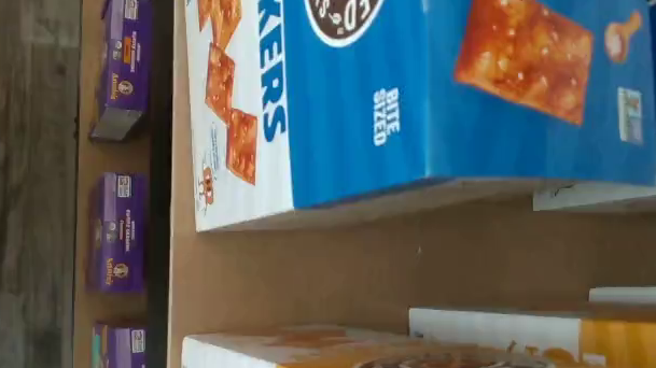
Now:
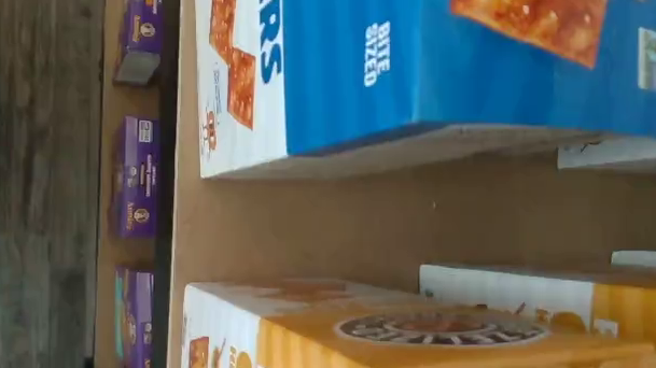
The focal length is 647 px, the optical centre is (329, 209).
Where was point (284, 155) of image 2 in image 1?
[291, 208]
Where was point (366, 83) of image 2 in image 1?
[376, 142]
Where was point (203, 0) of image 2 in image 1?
[197, 64]
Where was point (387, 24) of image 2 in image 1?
[395, 90]
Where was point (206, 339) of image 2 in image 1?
out of view
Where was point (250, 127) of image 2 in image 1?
[252, 183]
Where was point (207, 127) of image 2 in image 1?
[203, 183]
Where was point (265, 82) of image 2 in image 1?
[268, 140]
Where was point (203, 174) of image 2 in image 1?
[198, 228]
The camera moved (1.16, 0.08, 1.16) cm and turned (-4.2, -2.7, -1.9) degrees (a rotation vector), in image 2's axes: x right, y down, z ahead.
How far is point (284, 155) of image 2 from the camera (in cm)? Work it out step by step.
In image 1: (291, 208)
Lens distortion: small
Without the rotation = (291, 208) rotated by (4.2, 2.7, 1.9) degrees = (322, 160)
Disparity in x = 322 - 284 = 38 px
Pixels from centre = 322 - 329 = -7 px
Depth = (focal length * move right - pixels from centre * move ahead) / disparity = (647 * 1.16 - (-7) * 1.16) / 38 = (750.52 - (-8.12)) / 38 = 758.64 / 38 = 20.0 cm
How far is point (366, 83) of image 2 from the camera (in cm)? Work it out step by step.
In image 1: (376, 142)
Lens distortion: small
Without the rotation = (376, 142) rotated by (4.2, 2.7, 1.9) degrees = (410, 95)
Disparity in x = 410 - 366 = 44 px
Pixels from centre = 410 - 329 = 81 px
Depth = (focal length * move right - pixels from centre * move ahead) / disparity = (647 * 1.16 - 81 * 1.16) / 44 = (750.52 - 93.96) / 44 = 656.56 / 44 = 14.9 cm
